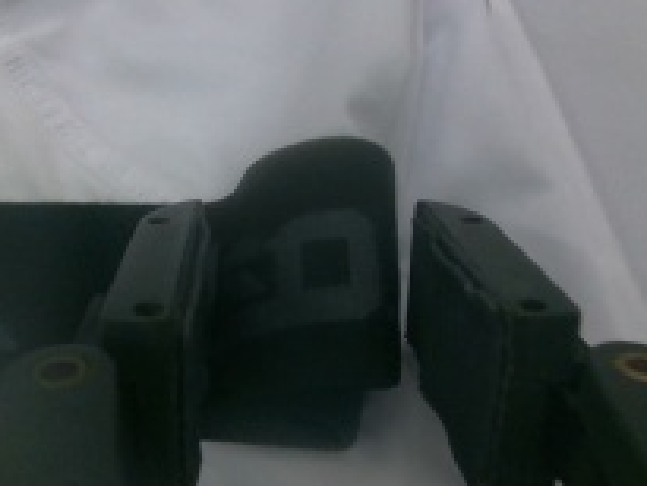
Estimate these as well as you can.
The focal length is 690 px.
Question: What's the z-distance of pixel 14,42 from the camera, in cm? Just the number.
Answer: 14.7

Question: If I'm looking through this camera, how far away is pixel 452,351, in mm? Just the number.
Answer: 80

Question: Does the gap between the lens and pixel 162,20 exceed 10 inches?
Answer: no

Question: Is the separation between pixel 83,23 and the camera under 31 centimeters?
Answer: yes

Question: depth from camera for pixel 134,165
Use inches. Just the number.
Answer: 4.9

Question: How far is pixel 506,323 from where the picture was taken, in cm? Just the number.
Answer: 7.1

